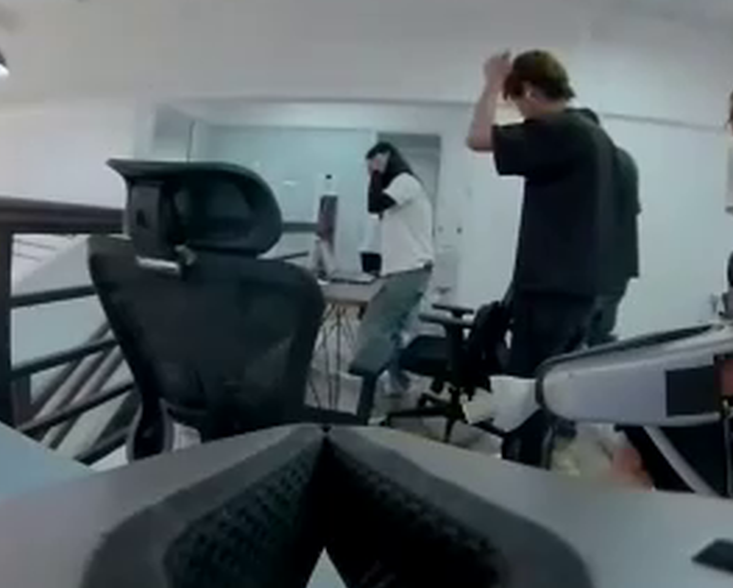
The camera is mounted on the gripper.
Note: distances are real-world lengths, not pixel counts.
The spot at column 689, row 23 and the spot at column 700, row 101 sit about 0.75 meters from each other.
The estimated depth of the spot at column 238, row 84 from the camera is 3.66 meters.
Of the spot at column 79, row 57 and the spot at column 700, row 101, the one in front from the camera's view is the spot at column 700, row 101.
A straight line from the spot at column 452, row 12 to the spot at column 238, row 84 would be 2.17 meters long.
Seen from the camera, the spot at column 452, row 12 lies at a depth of 3.21 meters.
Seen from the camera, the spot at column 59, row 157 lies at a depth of 3.95 meters.
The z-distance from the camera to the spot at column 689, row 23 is 2.87 meters.
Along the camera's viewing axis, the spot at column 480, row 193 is 3.75 meters out.
